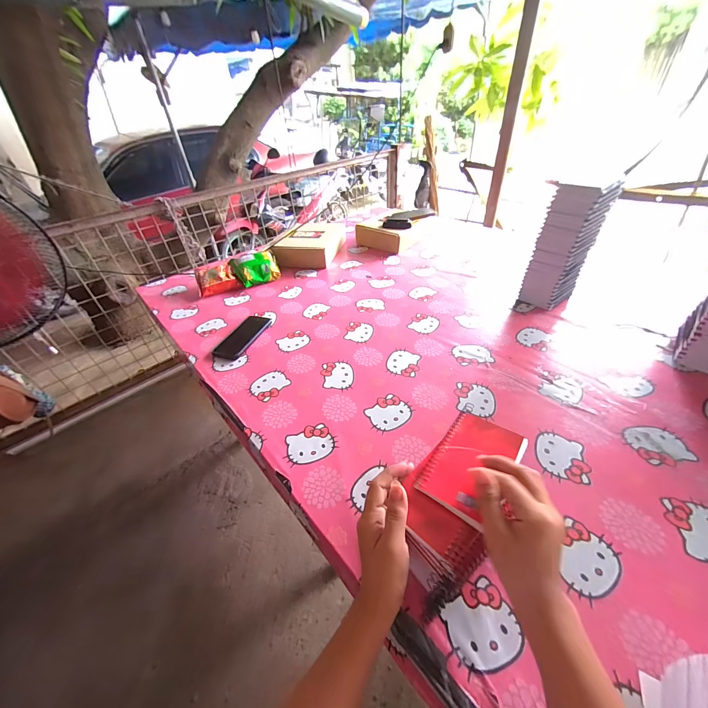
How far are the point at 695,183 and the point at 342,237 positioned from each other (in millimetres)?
1409

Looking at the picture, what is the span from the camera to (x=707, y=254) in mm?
1241

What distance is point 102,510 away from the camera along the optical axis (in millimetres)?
1306

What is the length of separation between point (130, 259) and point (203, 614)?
1258 mm

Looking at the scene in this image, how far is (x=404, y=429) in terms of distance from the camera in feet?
1.734

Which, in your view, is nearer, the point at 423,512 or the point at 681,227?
the point at 423,512

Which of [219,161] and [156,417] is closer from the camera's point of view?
[156,417]

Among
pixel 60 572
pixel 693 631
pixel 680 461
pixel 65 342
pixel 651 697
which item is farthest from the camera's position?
pixel 60 572

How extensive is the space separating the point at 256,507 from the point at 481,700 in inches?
46.39

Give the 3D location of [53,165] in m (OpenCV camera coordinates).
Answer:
(-1.695, -1.066, 1.701)

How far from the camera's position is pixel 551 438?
0.496 metres

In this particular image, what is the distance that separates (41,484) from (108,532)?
1.232ft

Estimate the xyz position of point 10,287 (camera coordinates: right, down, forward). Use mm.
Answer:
(-1007, -196, 884)

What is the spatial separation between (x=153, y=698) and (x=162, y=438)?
84.8cm

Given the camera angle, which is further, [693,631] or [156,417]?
[156,417]

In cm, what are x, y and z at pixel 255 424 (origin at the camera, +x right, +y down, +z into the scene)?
(-18.0, 13.1, 55.5)

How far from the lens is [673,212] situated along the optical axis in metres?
1.265

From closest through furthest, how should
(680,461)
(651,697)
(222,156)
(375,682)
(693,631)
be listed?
(651,697) → (693,631) → (680,461) → (375,682) → (222,156)

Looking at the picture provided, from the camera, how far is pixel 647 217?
1.328 metres

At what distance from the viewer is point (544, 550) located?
24.5cm

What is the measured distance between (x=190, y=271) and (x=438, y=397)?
1038 millimetres

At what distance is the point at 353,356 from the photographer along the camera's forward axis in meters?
0.688

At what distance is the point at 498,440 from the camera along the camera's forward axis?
1.214 feet
